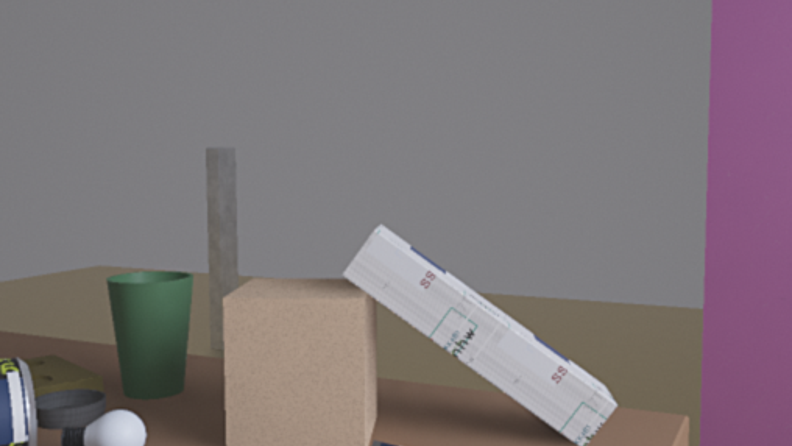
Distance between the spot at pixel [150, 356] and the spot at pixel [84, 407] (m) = 0.071
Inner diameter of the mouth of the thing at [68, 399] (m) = 0.048
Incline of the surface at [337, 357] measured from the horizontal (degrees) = 90
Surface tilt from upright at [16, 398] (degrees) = 31
